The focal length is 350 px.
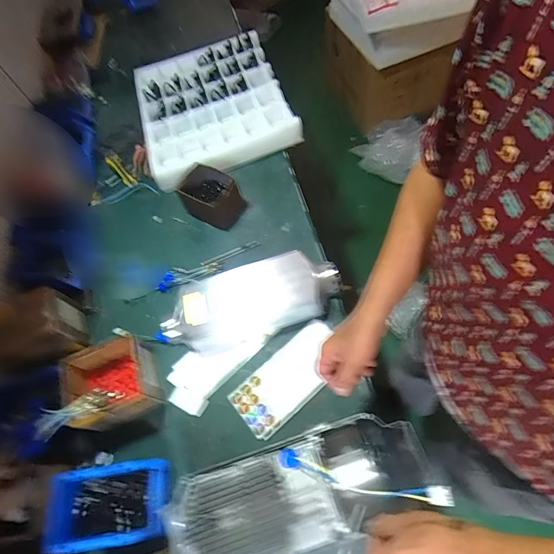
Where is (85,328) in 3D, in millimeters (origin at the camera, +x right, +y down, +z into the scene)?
(-440, 118, 802)

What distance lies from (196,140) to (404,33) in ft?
3.882

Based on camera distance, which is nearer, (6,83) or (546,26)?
(546,26)

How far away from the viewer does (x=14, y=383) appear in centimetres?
71.9

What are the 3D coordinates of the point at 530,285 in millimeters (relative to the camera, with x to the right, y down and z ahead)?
(167, 5, 231)

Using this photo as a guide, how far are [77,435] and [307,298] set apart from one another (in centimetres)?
53.1

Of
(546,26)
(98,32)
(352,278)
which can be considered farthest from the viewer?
(352,278)

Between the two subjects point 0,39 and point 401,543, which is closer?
point 401,543

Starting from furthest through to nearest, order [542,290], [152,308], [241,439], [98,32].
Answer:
1. [98,32]
2. [152,308]
3. [241,439]
4. [542,290]

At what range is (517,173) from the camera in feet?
0.739

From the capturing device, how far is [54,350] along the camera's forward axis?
0.728 meters

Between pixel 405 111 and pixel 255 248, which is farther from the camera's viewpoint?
pixel 405 111

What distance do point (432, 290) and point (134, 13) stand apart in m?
1.810

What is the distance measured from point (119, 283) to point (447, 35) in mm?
1714

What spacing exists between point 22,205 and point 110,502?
2.867ft

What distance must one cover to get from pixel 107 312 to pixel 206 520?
55.1 centimetres

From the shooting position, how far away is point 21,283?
0.839 meters

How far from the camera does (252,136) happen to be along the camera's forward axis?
101.5cm

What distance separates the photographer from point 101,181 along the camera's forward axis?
988mm

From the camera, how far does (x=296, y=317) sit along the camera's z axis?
753mm

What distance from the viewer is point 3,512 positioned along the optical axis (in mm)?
610

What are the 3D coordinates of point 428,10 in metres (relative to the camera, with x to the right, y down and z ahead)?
(0.618, -1.086, 1.426)

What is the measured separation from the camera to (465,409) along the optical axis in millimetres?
380
